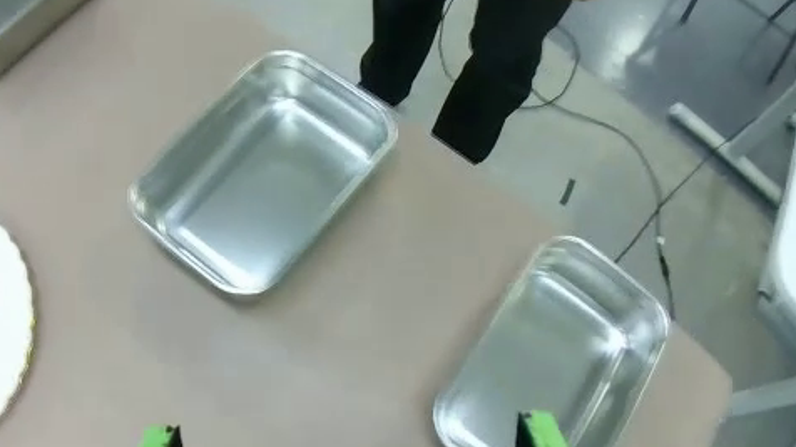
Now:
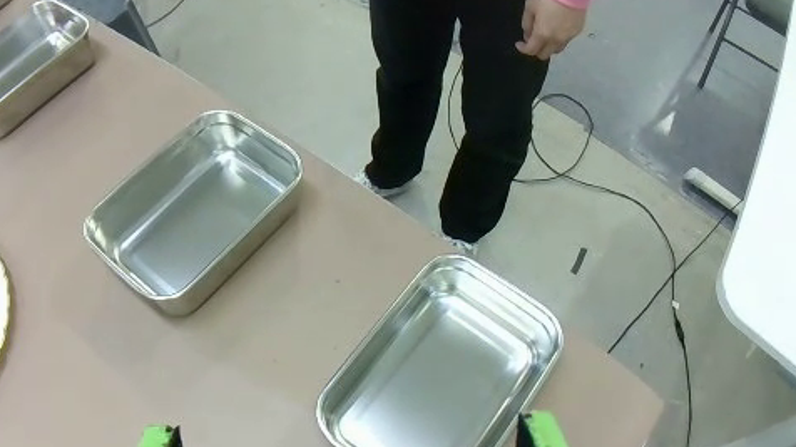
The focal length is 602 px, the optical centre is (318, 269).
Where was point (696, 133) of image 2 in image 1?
[679, 67]
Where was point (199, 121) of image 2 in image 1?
[261, 64]
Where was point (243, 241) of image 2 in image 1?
[330, 218]
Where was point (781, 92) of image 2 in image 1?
out of view
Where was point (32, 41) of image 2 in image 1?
out of view
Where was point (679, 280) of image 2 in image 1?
[664, 216]
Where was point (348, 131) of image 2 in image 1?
[335, 49]
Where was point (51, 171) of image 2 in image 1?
[62, 121]
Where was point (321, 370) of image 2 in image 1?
[418, 362]
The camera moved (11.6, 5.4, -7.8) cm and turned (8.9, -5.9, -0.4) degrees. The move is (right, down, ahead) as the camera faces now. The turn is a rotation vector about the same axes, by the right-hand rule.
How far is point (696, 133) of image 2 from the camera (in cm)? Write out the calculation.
In image 1: (679, 67)
Lens distortion: too large to triangulate
Depth by eye ≈ 173.3 cm
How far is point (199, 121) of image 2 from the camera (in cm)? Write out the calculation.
In image 1: (261, 64)
Lens distortion: too large to triangulate
Depth by eye ≈ 55.7 cm
